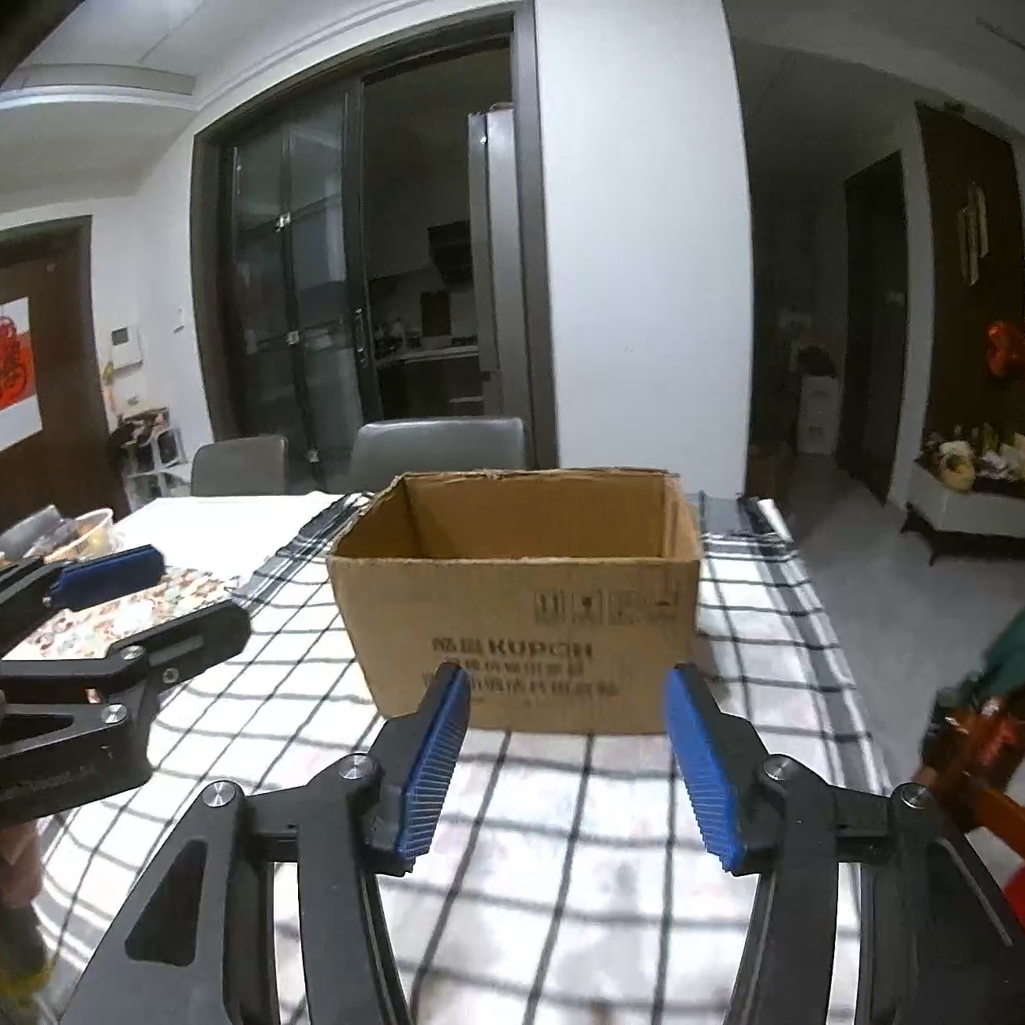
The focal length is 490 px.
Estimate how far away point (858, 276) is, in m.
2.481
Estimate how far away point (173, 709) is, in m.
0.340
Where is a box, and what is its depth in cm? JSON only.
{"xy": [521, 598], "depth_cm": 27.8}
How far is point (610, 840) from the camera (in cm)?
25.7
